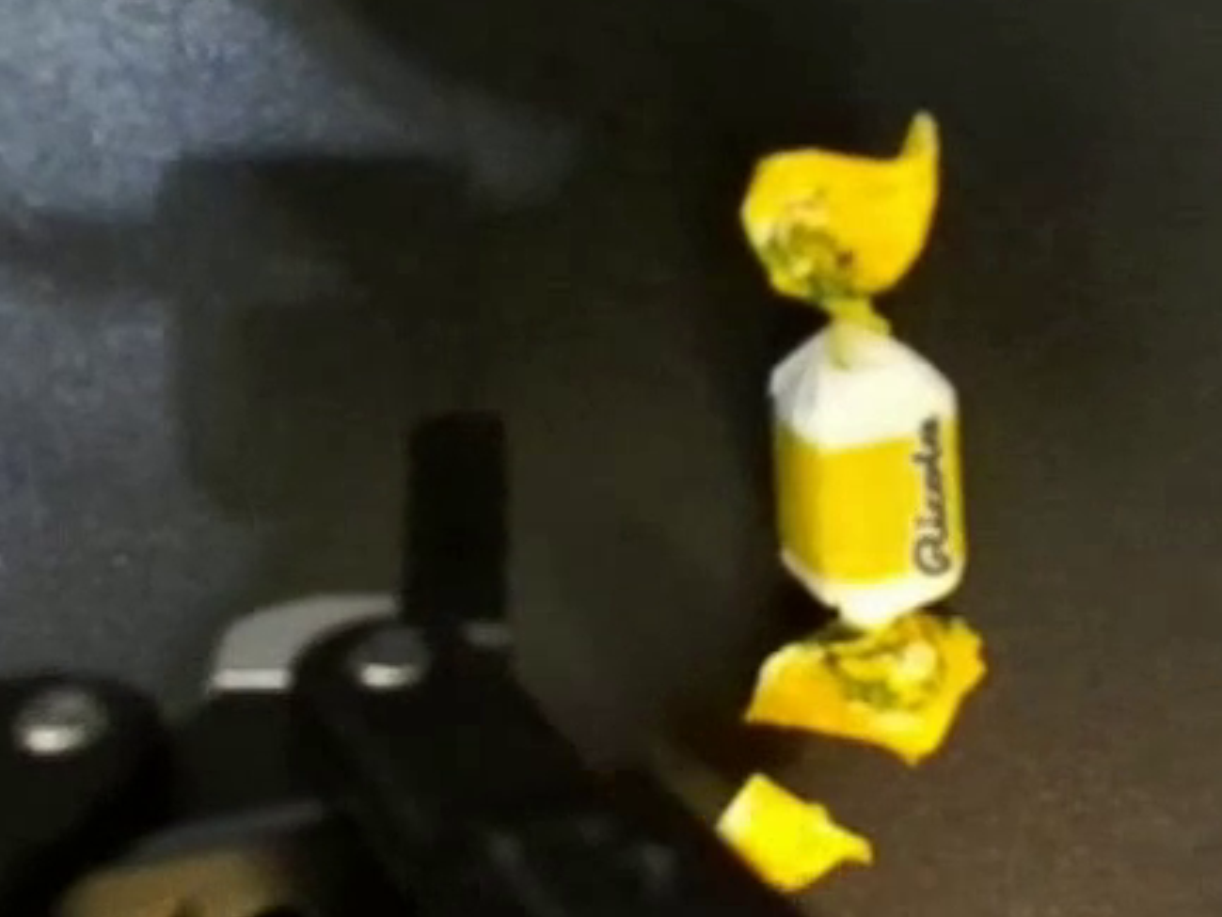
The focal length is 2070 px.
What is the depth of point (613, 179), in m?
0.180
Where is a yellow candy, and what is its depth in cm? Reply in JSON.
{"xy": [856, 684], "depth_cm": 19.3}
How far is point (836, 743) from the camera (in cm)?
20.1
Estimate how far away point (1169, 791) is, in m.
0.205
